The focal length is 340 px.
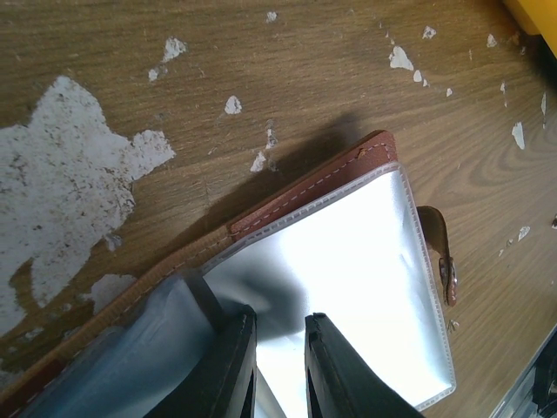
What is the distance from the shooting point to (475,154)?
0.530 feet

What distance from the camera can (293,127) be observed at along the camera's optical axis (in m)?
0.095

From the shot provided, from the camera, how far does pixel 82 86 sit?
0.064m

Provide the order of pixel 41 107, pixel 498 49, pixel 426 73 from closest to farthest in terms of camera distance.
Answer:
pixel 41 107
pixel 426 73
pixel 498 49

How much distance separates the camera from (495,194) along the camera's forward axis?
0.603ft

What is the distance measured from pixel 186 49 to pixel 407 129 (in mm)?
86

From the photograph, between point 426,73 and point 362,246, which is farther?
point 426,73

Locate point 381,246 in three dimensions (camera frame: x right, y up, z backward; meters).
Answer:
(0.032, -0.010, -0.104)

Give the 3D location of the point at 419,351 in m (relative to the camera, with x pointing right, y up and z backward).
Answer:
(0.054, -0.053, -0.128)

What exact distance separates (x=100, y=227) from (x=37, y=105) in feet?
0.083

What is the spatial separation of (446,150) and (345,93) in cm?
6.7

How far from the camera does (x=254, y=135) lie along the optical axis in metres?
0.088

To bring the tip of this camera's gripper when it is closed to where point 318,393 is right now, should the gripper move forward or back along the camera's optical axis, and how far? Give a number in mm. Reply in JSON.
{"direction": "back", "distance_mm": 20}

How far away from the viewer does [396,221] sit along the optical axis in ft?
0.336

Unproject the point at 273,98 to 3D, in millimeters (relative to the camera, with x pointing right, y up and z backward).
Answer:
(-1, 30, -90)

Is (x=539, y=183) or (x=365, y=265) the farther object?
(x=539, y=183)

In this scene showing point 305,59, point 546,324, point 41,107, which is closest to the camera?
point 41,107

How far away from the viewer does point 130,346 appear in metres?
0.072

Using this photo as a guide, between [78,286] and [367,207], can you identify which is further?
[367,207]

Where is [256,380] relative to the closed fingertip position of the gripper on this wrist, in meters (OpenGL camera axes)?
(-0.007, -0.015, -0.003)

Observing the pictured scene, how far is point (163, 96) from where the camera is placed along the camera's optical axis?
0.240 ft

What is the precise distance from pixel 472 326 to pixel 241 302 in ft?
0.562

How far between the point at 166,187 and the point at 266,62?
0.133ft

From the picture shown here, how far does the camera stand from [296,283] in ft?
0.314

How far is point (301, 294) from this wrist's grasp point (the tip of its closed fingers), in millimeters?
13

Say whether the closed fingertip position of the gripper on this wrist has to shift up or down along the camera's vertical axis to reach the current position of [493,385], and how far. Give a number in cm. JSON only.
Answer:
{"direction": "down", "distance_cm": 9.1}

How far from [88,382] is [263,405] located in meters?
0.055
